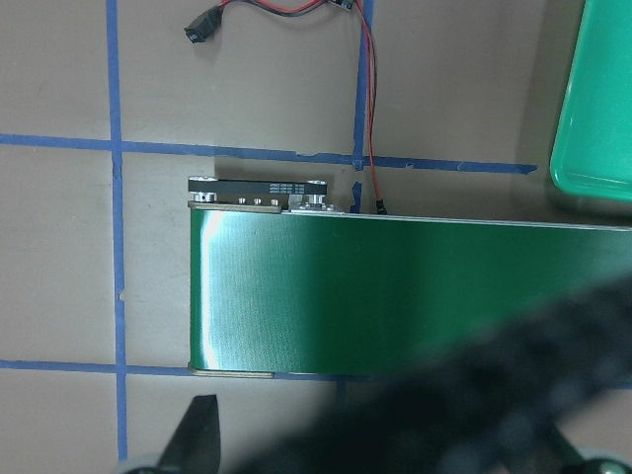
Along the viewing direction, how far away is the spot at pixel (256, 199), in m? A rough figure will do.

0.40 m

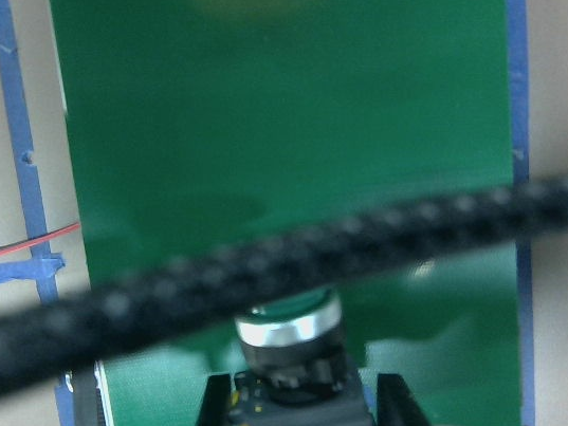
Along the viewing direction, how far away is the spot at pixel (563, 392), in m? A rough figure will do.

0.26 m

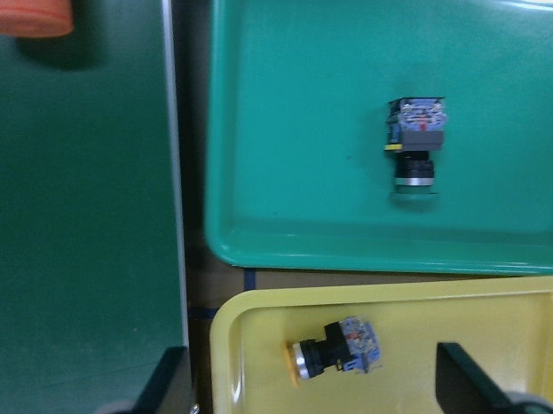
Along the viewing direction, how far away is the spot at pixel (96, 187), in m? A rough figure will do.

0.25 m

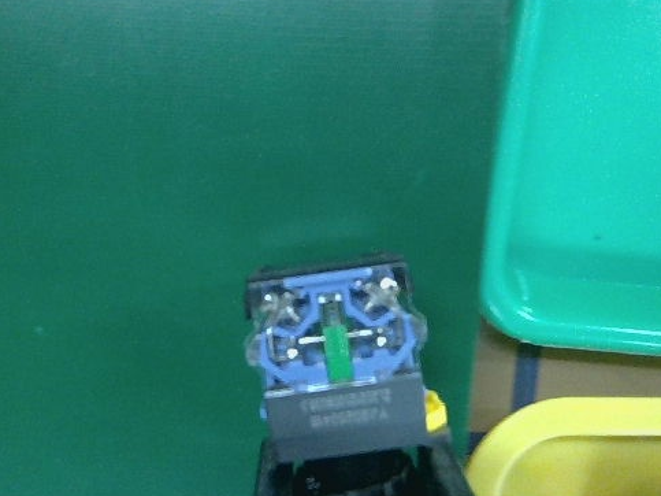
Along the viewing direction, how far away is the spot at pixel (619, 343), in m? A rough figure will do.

0.23 m

